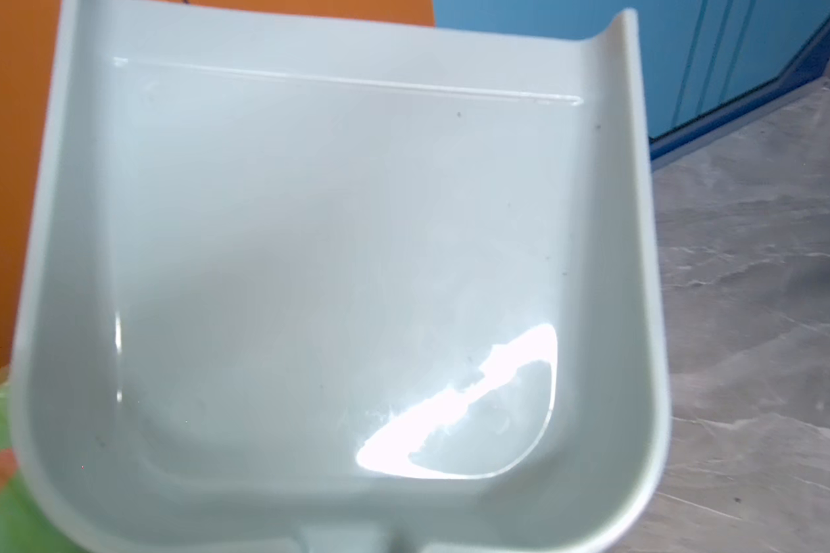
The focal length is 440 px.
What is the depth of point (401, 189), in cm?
10.6
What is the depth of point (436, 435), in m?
0.101
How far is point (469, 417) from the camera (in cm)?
10.2
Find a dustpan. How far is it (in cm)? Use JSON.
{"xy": [341, 367], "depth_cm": 10.2}
